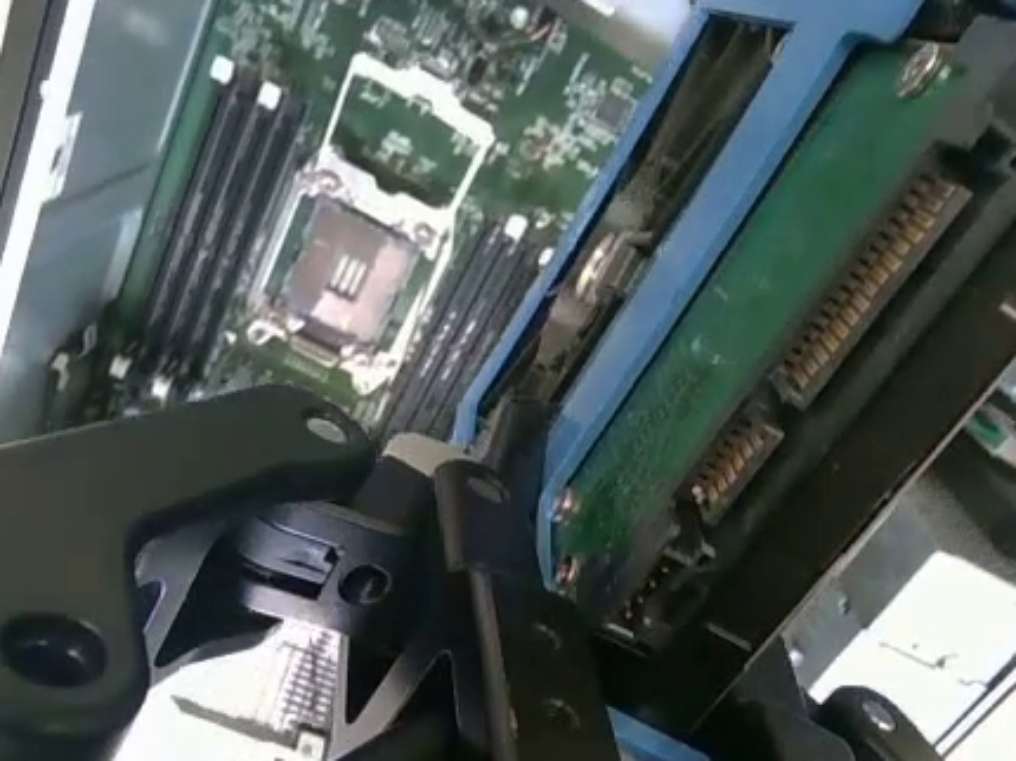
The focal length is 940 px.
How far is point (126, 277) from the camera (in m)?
0.449
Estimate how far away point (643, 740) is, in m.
0.104
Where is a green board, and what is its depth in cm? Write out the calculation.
Position in the image: (844, 173)
Endpoints: (581, 559), (897, 97)
Size in the image = √((897 - 581)² + (559 - 97)²) = 560 px
True size ≈ 6.0 cm
Distance = focal length · true size / size in the image = 940 · 6.0 / 560 = 10.1 cm
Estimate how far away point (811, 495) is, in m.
0.097
